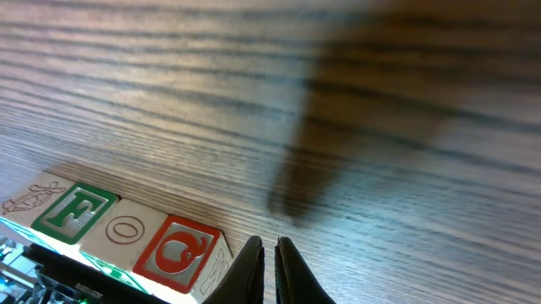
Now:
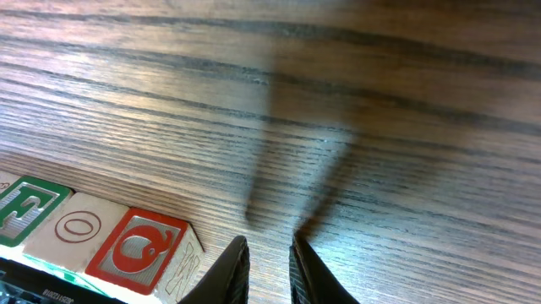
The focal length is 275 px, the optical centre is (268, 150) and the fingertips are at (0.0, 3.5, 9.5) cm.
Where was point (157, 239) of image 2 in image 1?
[193, 244]
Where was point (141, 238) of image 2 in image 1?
[179, 243]
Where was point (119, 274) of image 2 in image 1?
[161, 274]
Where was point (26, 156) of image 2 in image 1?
[79, 165]
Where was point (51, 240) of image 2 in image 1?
[102, 240]
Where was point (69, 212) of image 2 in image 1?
[117, 216]
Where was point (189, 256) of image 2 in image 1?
[220, 261]
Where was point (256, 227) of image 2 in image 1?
[275, 236]
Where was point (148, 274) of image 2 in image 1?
[186, 276]
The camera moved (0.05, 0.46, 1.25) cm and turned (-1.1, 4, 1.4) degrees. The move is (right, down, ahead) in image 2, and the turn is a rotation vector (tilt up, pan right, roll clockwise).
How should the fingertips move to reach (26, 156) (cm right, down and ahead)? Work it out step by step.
Same point in image 1: (79, 165)
Lens distortion: small
Without the rotation = (79, 165) rotated by (1.1, -4, -1.4) degrees = (50, 165)
Parallax in x = 50 - 26 = 24 px
Pixels from centre = 50 - 268 = -218 px
Depth = (focal length * move right - pixels from centre * move ahead) / parallax = (275 * 0.05 - (-218) * 1.25) / 24 = (13.75 - (-272.5)) / 24 = 286.25 / 24 = 11.9 cm
Right of the camera = (x - centre x) * depth / focal length = (26 - 268) * 11.9 / 275 = -10.5 cm
Down from the camera = (y - centre y) * depth / focal length = (156 - 150) * 11.9 / 275 = 0.3 cm
From the fingertips = (right, down, depth) - fingertips = (-10.5, 0.3, 11.9) - (0.0, 3.5, 9.5) = (-10.5, -3.2, 2.4) cm
Between the fingers? no
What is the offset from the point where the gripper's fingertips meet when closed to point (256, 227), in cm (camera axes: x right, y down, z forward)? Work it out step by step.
Same point in image 1: (275, 236)
Lens distortion: small
Without the rotation = (275, 236) rotated by (1.1, -4, -1.4) degrees = (258, 230)
Parallax in y = 230 - 227 = 3 px, too small to triangulate
Depth by eye: about 9.8 cm
Right of the camera = (x - centre x) * depth / focal length = (256 - 268) * 9.8 / 275 = -0.4 cm
Down from the camera = (y - centre y) * depth / focal length = (227 - 150) * 9.8 / 275 = 2.7 cm
From the fingertips = (right, down, depth) - fingertips = (-0.4, 2.7, 9.8) - (0.0, 3.5, 9.5) = (-0.4, -0.8, 0.3) cm
Between the fingers? maybe
